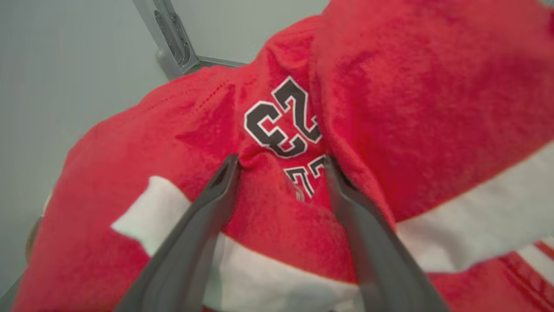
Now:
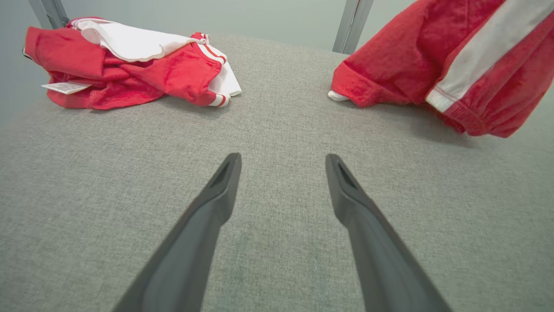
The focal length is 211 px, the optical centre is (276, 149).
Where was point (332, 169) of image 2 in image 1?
moved
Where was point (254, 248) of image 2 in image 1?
out of view
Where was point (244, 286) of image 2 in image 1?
out of view
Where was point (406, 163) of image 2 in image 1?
out of view
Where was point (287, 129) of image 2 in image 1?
out of view
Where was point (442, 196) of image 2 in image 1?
out of view
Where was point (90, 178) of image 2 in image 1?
out of view
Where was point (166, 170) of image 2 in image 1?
out of view
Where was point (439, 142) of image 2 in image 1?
out of view
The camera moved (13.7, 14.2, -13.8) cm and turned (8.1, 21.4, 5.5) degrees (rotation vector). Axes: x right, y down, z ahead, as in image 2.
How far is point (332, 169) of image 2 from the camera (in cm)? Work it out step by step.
Match in image 1: it moved, so can't triangulate
Depth ≈ 9.4 cm
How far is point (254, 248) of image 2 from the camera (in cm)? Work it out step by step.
Match in image 1: out of view, so can't triangulate
Depth ≈ 14.2 cm
